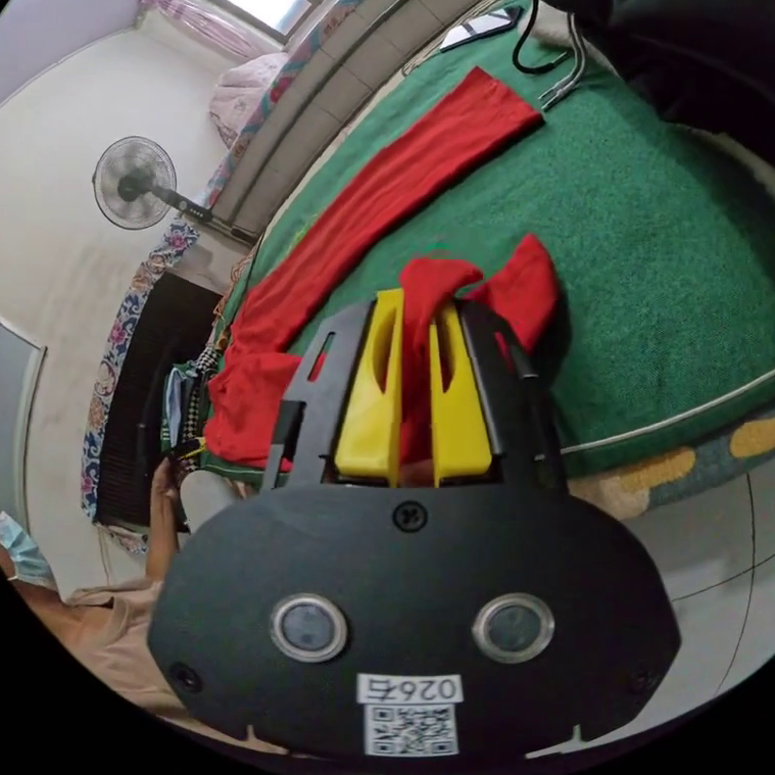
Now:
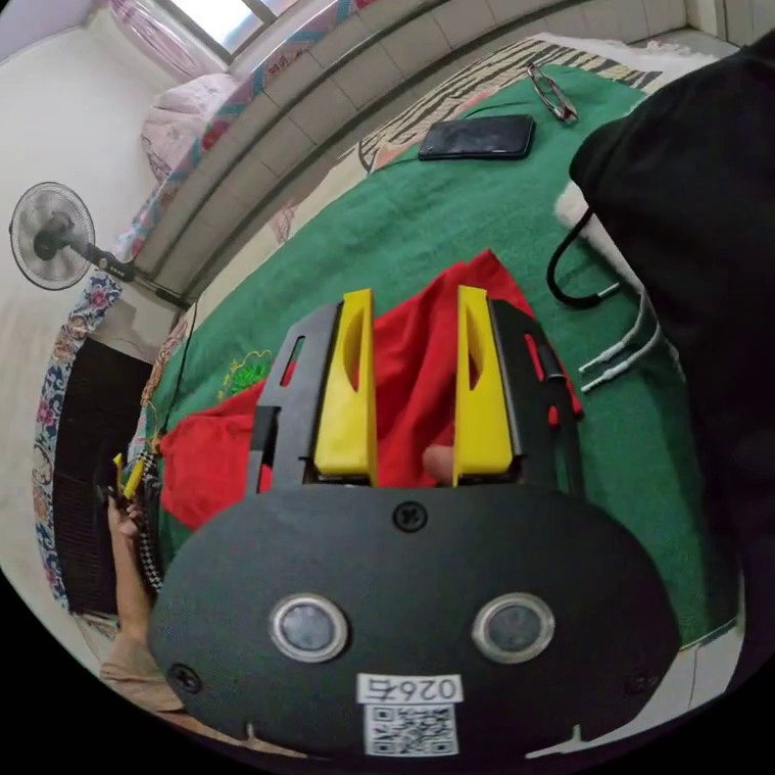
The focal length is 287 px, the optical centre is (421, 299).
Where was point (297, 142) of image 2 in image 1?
[354, 89]
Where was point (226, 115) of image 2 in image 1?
[289, 72]
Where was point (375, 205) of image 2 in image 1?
[408, 87]
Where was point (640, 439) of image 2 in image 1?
[592, 121]
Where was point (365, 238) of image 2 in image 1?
[400, 107]
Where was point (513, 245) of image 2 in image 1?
[496, 66]
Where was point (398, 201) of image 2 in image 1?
[424, 79]
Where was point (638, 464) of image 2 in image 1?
[594, 135]
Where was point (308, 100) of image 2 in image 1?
[360, 52]
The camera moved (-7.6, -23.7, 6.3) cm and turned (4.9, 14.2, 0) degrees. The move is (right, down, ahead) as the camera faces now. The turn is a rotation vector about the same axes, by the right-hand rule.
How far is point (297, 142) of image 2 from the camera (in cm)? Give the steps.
In image 1: (354, 89)
Lens distortion: too large to triangulate
Depth ≈ 100.5 cm
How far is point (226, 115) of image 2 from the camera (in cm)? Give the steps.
In image 1: (289, 72)
Lens distortion: too large to triangulate
Depth ≈ 81.2 cm
